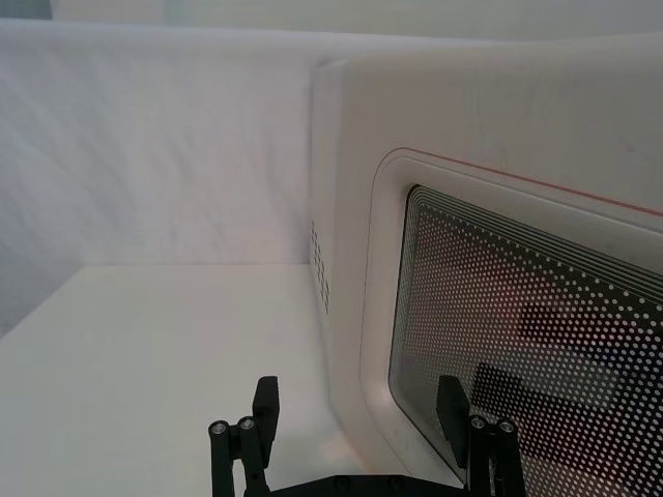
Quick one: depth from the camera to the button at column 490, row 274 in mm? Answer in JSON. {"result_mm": null}
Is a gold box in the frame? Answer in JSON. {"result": false}
